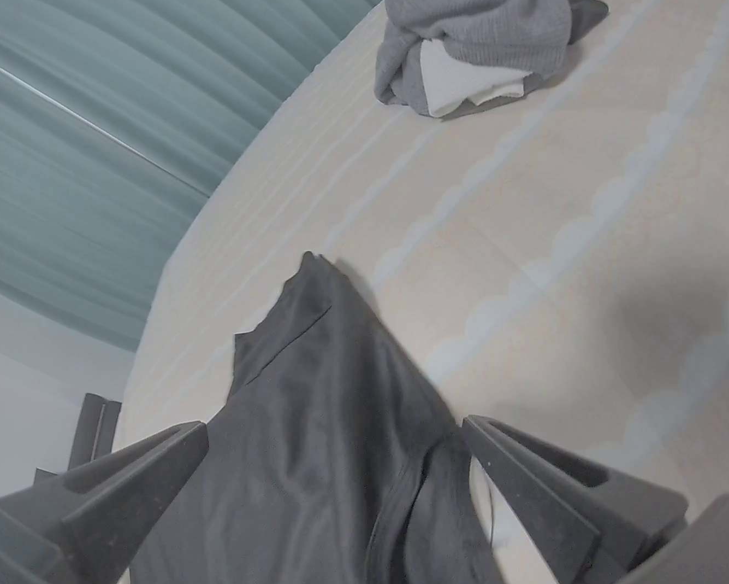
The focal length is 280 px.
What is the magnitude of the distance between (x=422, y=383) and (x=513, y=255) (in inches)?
3.06

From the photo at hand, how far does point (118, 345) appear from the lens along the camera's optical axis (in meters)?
1.79

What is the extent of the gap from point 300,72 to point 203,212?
2.479ft

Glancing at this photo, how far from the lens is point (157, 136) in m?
0.99

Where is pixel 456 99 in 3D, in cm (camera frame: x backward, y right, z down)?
(-18.3, 7.3, -14.2)

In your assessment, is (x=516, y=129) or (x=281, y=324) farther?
(x=281, y=324)

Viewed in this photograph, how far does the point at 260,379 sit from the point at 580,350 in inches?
7.74

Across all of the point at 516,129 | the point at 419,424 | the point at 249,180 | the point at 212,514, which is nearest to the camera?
the point at 419,424

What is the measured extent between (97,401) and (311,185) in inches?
93.66

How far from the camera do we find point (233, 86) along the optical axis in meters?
0.97

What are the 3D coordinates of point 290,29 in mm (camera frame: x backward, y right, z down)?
(-881, -275, -1103)

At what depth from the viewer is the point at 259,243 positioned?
366 millimetres

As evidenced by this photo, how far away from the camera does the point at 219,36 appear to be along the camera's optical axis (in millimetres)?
806

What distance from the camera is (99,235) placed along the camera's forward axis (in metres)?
1.18

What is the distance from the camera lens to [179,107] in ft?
3.10

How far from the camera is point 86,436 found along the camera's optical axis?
1.25 metres

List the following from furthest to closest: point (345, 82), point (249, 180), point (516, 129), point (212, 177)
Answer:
1. point (212, 177)
2. point (249, 180)
3. point (345, 82)
4. point (516, 129)

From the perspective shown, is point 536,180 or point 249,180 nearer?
point 536,180

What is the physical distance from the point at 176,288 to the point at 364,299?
0.72m

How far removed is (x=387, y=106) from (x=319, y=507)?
37.4 centimetres

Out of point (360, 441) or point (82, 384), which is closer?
point (360, 441)

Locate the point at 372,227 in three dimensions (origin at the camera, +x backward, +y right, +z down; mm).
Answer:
(-217, 7, -50)

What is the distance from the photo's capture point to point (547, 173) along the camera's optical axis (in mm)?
137
